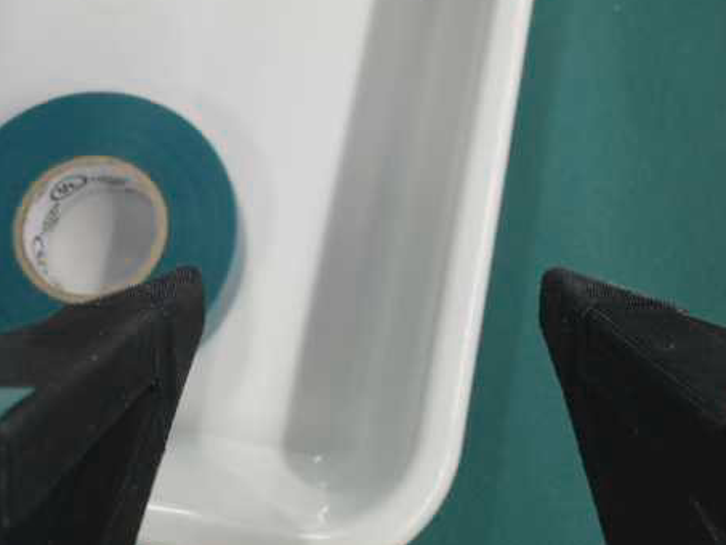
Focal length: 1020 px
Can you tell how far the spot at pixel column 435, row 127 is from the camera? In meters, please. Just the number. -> 0.26
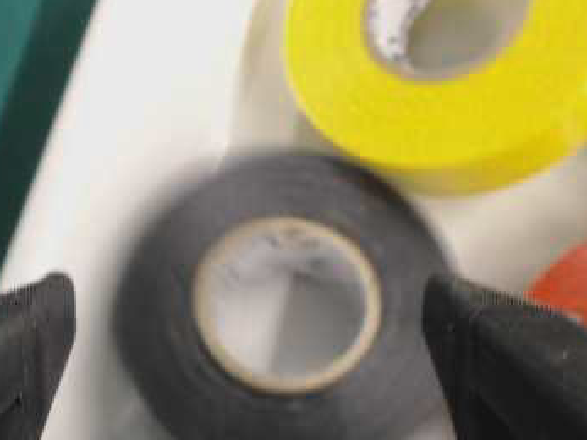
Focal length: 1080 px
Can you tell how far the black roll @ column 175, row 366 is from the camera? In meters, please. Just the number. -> 0.23
